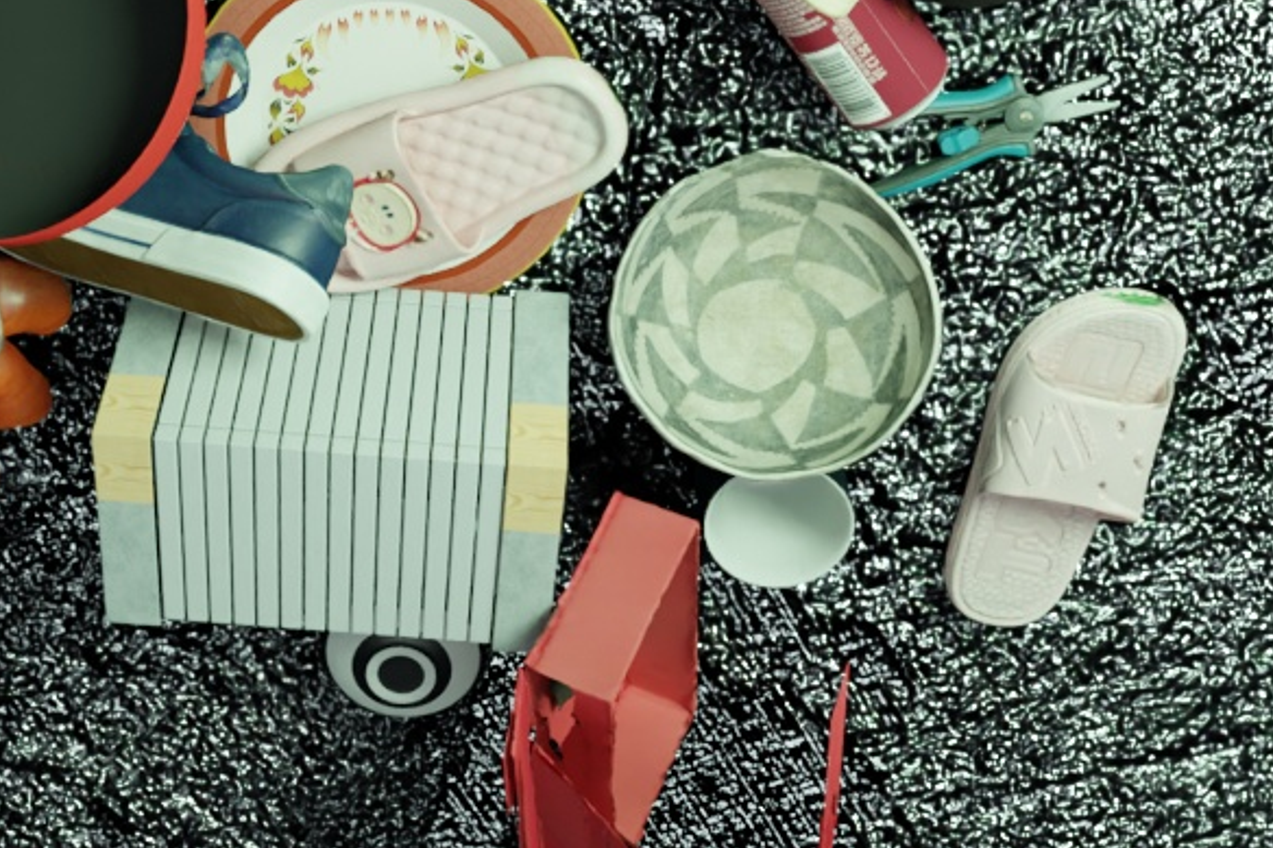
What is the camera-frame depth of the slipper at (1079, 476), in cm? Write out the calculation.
Edge pixels: (1111, 289), (1018, 627)
Real size across the view ≈ 20.5 cm
Size in the image = √((1111 - 1018)² + (627 - 289)²) = 351 px
Focal length ≈ 2000 px
Distance from the camera = focal length × real size / size in the image = 2000 × 20.5 / 351 = 116.8 cm
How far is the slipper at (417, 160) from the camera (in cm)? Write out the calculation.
Edge pixels: (256, 167), (626, 118)
Real size across the view ≈ 20.3 cm
Size in the image = √((626 - 256)² + (167 - 118)²) = 373 px
Distance from the camera = focal length × real size / size in the image = 2000 × 20.3 / 373 = 108.8 cm
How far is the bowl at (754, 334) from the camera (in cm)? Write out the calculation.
Edge pixels: (607, 313), (941, 313)
Real size across the view ≈ 18.6 cm
Size in the image = 941 - 607 = 334 px
Distance from the camera = focal length × real size / size in the image = 2000 × 18.6 / 334 = 111.4 cm
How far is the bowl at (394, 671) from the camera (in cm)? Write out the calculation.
Edge pixels: (325, 656), (483, 665)
Real size across the view ≈ 9.8 cm
Size in the image = √((483 - 325)² + (665 - 656)²) = 158 px
Distance from the camera = focal length × real size / size in the image = 2000 × 9.8 / 158 = 124.1 cm
